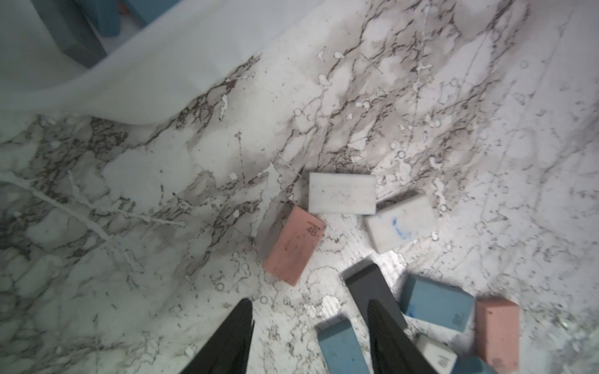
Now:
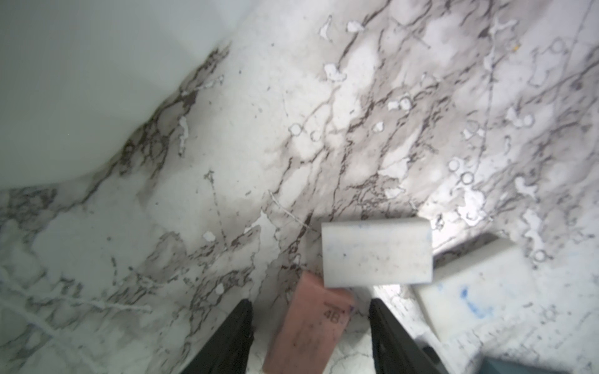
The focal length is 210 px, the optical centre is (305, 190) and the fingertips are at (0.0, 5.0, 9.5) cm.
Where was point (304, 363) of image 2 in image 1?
[291, 262]
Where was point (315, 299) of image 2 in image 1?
[302, 219]
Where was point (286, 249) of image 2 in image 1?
[285, 189]
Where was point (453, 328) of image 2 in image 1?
[387, 245]
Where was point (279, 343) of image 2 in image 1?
[275, 248]
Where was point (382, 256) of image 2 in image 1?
[345, 194]
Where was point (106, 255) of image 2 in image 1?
[157, 183]
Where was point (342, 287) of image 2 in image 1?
[319, 213]
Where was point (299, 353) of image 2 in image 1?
[289, 255]
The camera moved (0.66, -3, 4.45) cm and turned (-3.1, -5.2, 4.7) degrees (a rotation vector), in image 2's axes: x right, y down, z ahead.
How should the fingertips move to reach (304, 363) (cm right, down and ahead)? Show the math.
Same point in image 1: (291, 262)
Lens distortion: small
Corrected for the turn = (291, 262) rotated by (3.1, 5.2, -4.7) degrees = (316, 250)
Disparity in y = 250 − 363 = -113 px
Pixels from centre = 250 − 190 = 60 px
Depth = (focal length × move down − pixels from centre × move ahead) / disparity = (210 × (-3) − 60 × 4.45) / (-113) = (-630 − 267) / (-113) = -897 / (-113) = 7.9 cm
Right of the camera ≈ -0.1 cm
Down from the camera ≈ 6.1 cm
From the fingertips = (right, down, depth) − fingertips = (-0.1, 6.1, 7.9) − (0.0, 5.0, 9.5) = (-0.1, 1.1, -1.6) cm
Between the fingers? yes
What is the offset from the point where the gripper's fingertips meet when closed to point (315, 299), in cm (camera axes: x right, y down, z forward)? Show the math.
Same point in image 1: (302, 219)
Lens distortion: small
Corrected for the turn = (302, 219) rotated by (3.1, 5.2, -4.7) degrees = (323, 207)
Disparity in y = 207 − 299 = -92 px
Pixels from centre = 207 − 190 = 17 px
Depth = (focal length × move down − pixels from centre × move ahead) / disparity = (210 × (-3) − 17 × 4.45) / (-92) = (-630 − 75.65) / (-92) = -705.65 / (-92) = 7.7 cm
Right of the camera ≈ 0.4 cm
Down from the camera ≈ 3.8 cm
From the fingertips = (right, down, depth) − fingertips = (0.4, 3.8, 7.7) − (0.0, 5.0, 9.5) = (0.4, -1.2, -1.8) cm
Between the fingers? no
